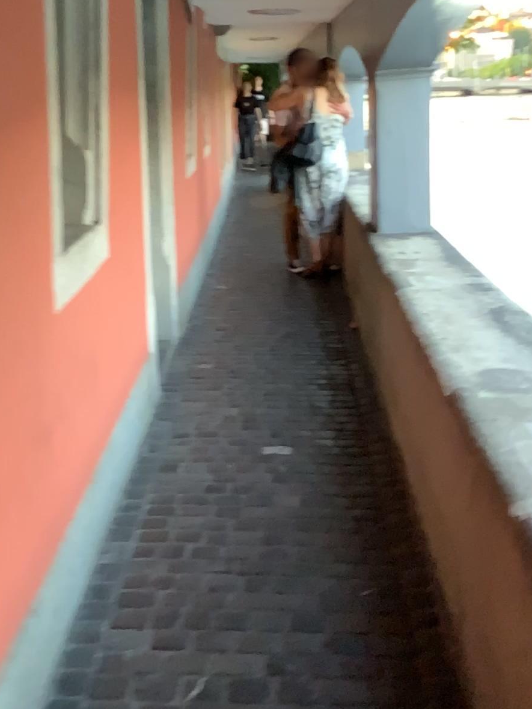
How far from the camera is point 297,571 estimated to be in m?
2.83

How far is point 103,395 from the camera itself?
3309 millimetres

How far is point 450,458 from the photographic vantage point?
256 centimetres

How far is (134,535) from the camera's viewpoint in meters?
3.06

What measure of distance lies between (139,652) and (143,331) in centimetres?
195

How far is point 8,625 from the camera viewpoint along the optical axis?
2027mm

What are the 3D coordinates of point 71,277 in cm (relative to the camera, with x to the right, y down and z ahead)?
(-57, -22, 278)

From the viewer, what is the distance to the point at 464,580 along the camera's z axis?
2460mm

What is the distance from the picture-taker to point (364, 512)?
3.20m

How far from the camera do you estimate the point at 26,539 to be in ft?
7.21

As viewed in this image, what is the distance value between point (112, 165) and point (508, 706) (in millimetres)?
2296

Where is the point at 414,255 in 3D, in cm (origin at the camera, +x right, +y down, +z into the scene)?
(66, -44, 428)

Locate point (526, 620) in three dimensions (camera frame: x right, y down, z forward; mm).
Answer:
(452, 459, 1720)

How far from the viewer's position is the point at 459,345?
2865 mm
